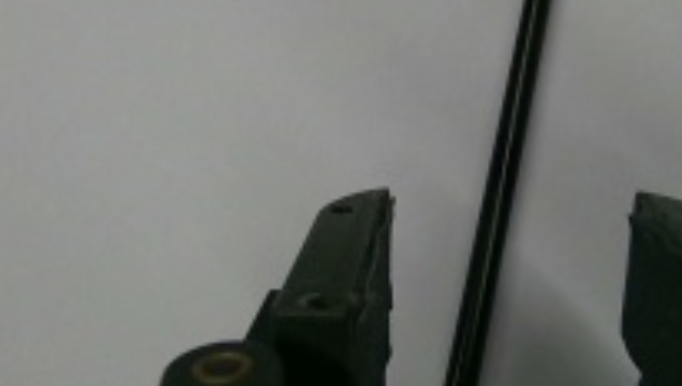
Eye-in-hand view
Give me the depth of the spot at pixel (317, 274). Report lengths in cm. 8
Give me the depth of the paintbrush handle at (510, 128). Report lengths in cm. 14
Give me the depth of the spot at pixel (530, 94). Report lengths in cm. 14
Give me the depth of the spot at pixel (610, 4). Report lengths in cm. 14
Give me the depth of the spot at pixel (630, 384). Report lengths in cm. 12
